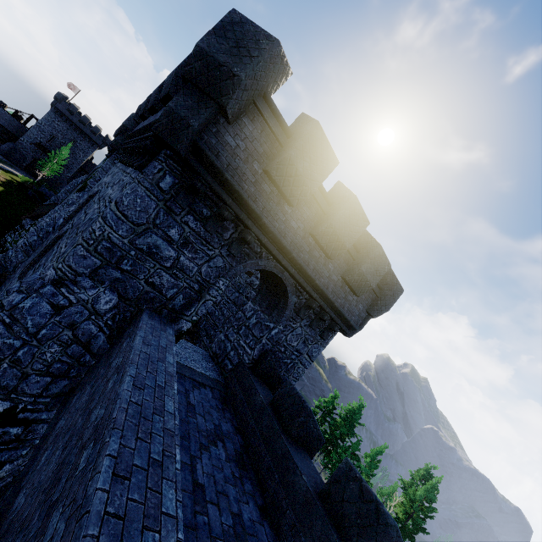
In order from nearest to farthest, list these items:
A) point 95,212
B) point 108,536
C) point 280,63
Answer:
1. point 108,536
2. point 280,63
3. point 95,212

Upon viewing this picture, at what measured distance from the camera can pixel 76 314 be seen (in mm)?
6051

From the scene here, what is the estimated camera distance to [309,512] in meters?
5.06

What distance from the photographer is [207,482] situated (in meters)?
5.05

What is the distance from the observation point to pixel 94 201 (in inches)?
365

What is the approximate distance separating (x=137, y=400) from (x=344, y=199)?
7569 millimetres

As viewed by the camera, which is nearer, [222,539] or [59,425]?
[222,539]

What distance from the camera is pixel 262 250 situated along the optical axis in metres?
8.55

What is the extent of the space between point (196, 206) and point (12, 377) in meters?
5.32

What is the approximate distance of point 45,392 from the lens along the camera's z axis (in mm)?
6105

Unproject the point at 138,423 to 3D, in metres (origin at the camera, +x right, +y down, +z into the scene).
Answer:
(-1.69, 1.95, 3.45)

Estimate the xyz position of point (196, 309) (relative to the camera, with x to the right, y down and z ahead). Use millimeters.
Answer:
(-2171, 1116, 7852)

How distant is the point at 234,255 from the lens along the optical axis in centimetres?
789

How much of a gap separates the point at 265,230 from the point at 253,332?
4420 mm

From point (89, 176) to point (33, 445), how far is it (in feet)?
78.5

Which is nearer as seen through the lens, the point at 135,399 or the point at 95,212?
the point at 135,399

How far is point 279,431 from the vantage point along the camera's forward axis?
6.75m

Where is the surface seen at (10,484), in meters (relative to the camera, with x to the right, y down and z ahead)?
(-6.61, 5.43, 6.88)

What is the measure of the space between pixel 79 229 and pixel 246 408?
6.99 meters

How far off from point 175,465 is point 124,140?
15154mm

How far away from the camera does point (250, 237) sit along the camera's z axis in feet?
25.5

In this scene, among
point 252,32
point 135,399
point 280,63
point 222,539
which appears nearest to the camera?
point 135,399

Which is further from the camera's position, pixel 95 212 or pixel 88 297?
pixel 95 212
